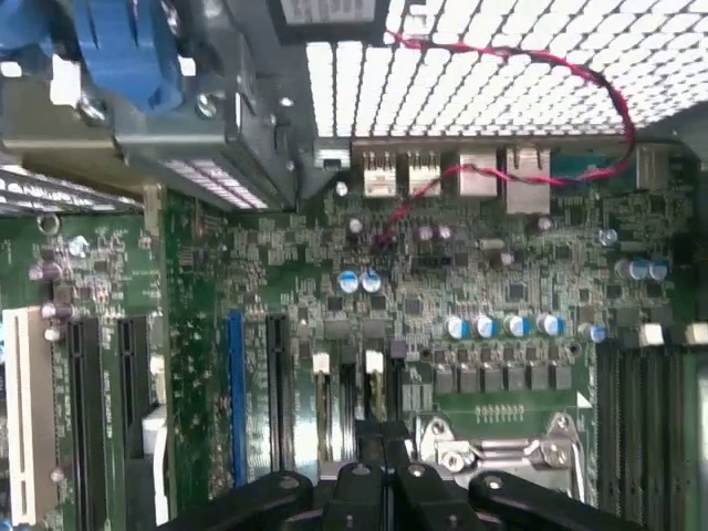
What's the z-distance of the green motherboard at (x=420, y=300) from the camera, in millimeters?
Approx. 189 mm

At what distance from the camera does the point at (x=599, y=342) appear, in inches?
Approx. 7.5 in

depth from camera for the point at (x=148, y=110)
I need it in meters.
Approx. 0.075 m

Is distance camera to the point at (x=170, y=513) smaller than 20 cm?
Yes

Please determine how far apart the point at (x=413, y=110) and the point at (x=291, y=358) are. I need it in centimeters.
Approx. 11.4 cm

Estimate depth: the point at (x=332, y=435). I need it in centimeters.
Approx. 18.2 cm

